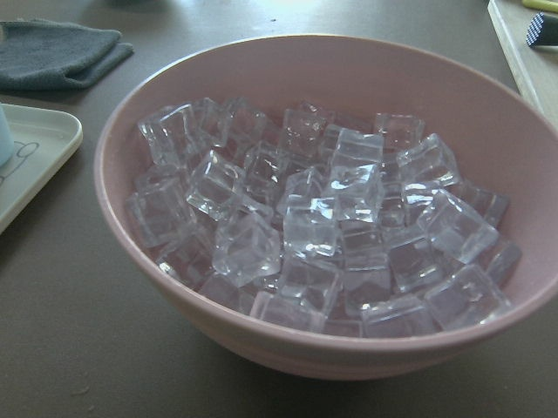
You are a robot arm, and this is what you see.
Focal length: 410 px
what depth is point (364, 304) at
(Unit: m) Format: JSON
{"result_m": 0.177}
Estimate how far point (541, 69) lies from point (162, 132) in the physical scene. (Unit: m) Format: JSON
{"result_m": 0.390}
How far off is point (162, 132) from whoever took this picture in m? Format: JSON
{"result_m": 0.198}
How long would a straight line from point (346, 293) to point (336, 249) be in m? Format: JSON
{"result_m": 0.023}
distance from camera to point (166, 293) in m? Format: JSON
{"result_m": 0.127}
please estimate depth for point (541, 69)
(Unit: m) Format: JSON
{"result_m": 0.400}
